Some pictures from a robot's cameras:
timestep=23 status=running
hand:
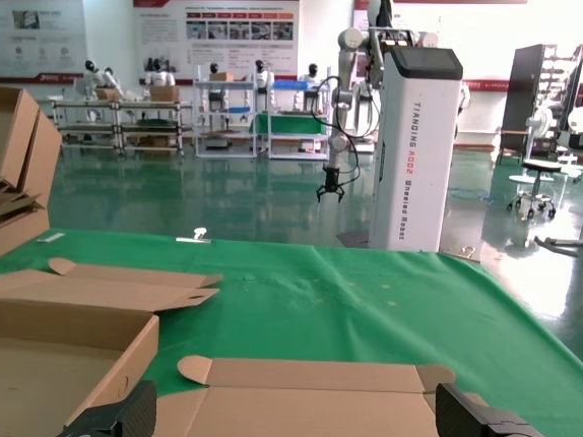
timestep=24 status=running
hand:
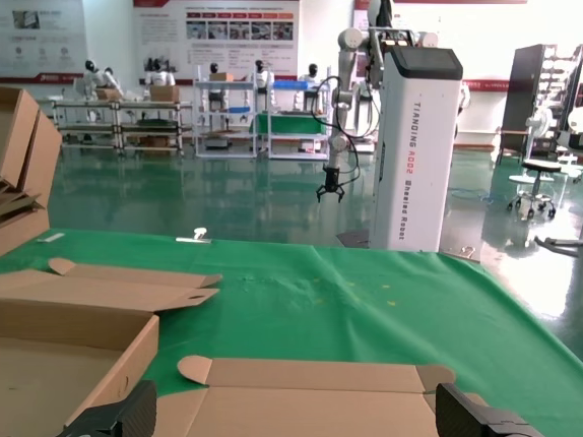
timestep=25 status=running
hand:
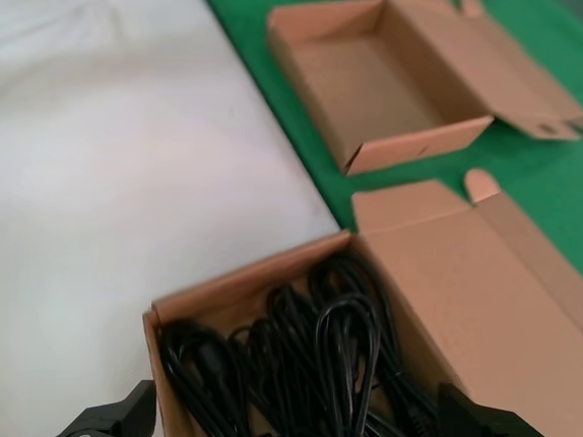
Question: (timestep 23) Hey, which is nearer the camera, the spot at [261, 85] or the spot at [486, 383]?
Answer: the spot at [486, 383]

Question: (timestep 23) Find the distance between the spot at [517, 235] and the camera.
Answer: approximately 3.06 m

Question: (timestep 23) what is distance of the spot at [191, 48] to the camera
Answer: approximately 5.84 m

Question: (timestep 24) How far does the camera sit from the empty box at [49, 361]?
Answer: approximately 0.45 m

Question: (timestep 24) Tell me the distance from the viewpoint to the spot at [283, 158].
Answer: approximately 5.67 m

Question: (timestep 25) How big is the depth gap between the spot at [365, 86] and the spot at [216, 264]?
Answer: approximately 0.16 m

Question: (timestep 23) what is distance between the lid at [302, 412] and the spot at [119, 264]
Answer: approximately 0.47 m

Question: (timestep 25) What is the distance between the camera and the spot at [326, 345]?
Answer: approximately 0.28 m

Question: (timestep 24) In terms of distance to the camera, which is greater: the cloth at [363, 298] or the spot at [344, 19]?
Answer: the spot at [344, 19]

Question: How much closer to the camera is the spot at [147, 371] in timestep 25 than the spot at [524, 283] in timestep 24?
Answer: 2.01 m

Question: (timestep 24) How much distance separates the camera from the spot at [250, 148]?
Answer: approximately 5.80 m

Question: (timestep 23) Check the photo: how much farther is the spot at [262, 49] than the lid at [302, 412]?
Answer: approximately 5.43 m

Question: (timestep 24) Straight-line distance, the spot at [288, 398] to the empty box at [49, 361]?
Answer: approximately 0.29 m

